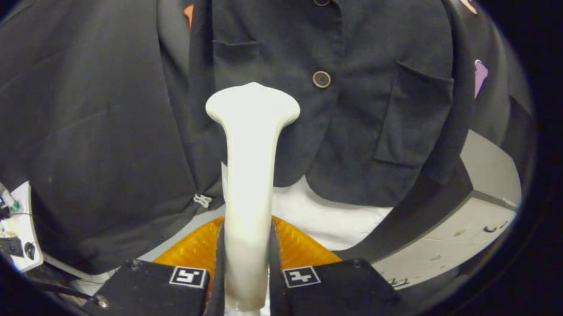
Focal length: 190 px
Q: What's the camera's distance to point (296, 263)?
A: 3.5 in
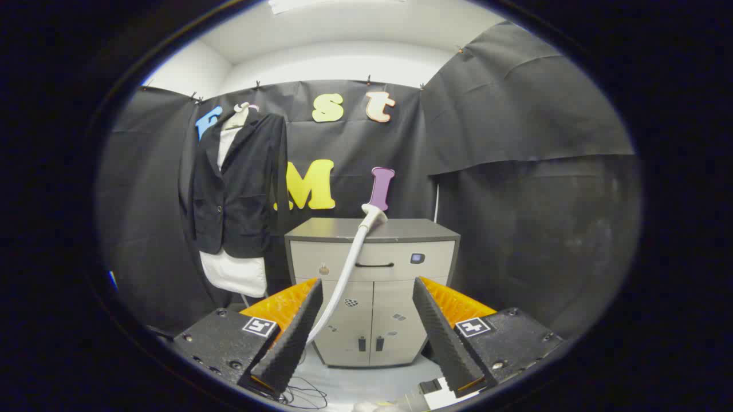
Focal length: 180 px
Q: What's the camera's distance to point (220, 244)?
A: 19.0 in
